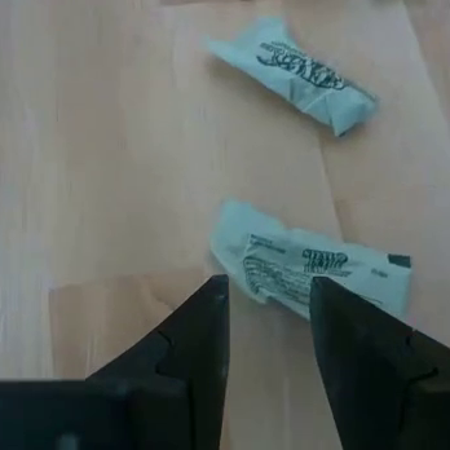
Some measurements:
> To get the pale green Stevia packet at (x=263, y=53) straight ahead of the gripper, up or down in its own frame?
up
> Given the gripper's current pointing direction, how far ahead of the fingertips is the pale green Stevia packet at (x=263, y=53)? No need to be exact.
5 cm
